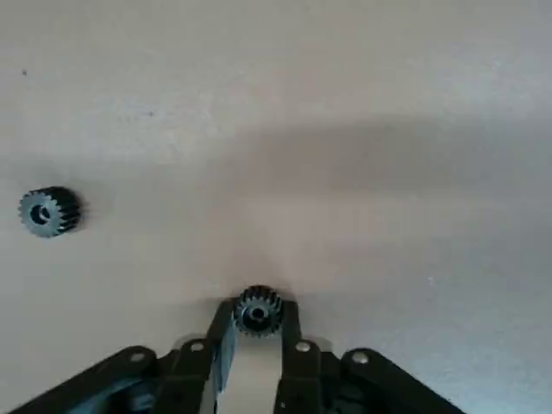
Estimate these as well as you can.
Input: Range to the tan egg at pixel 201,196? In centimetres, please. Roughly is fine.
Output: Not in the image
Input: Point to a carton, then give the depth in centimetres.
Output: Carton not visible
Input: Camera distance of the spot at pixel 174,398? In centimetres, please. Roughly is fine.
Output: 8
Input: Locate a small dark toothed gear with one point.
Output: 256,311
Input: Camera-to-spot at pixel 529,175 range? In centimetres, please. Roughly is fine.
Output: 14
